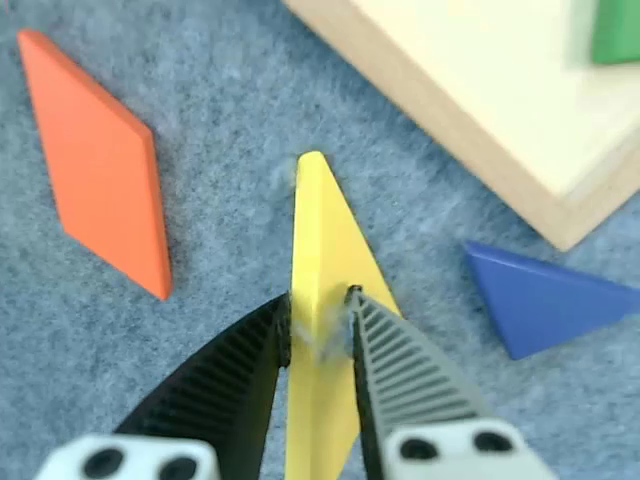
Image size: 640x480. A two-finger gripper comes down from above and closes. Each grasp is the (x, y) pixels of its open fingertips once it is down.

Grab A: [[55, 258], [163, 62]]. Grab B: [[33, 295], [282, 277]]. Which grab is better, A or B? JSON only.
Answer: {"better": "A", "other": "slips"}

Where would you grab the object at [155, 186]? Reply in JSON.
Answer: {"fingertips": [[18, 174], [203, 174]]}

